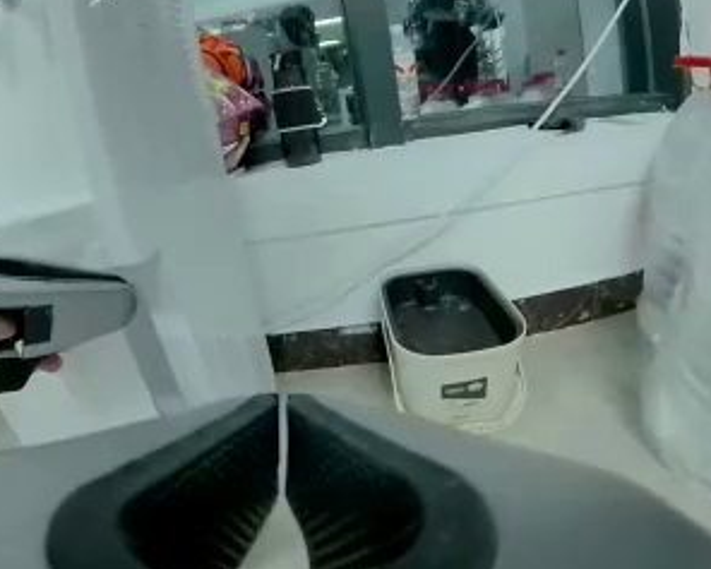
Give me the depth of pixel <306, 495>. Roughly 10 centimetres.
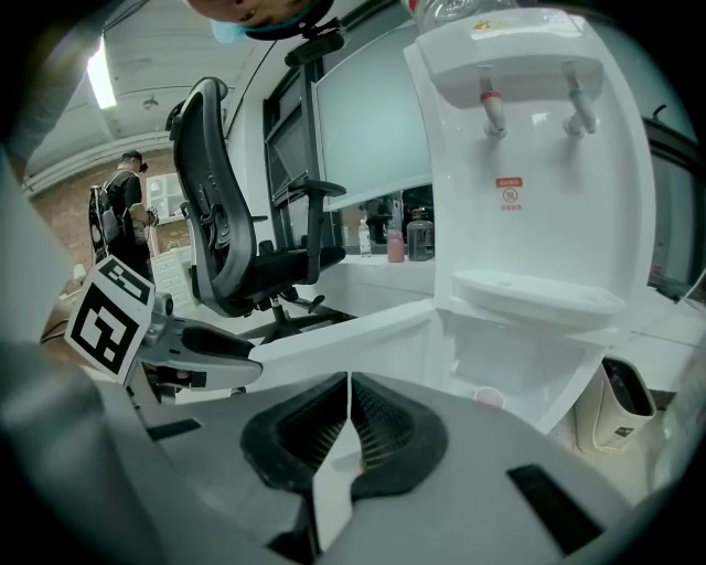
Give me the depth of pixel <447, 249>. Roughly 20 centimetres.
